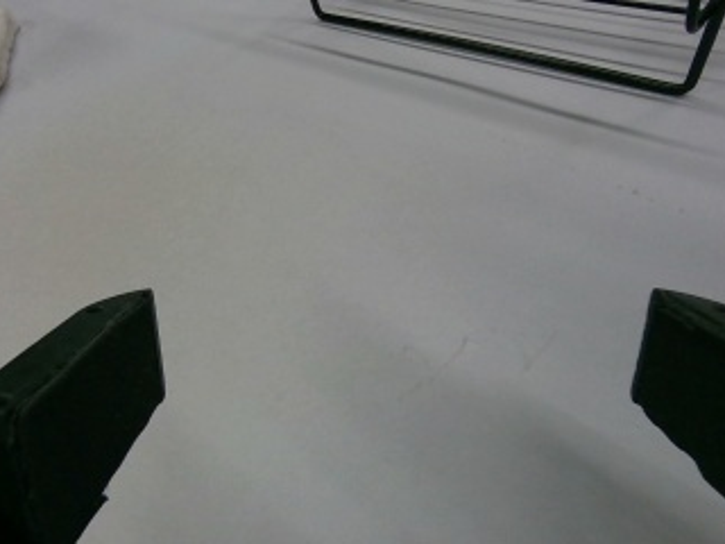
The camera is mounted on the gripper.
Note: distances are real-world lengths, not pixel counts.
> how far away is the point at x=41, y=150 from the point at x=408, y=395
24.9 centimetres
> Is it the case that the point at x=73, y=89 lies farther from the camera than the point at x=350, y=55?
yep
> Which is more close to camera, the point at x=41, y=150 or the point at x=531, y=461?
the point at x=531, y=461
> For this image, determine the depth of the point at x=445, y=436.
13.2 centimetres
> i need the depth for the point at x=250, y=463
13.8 centimetres
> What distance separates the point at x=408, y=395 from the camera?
14.1 centimetres
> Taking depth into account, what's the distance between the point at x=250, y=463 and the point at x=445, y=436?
5.5 centimetres
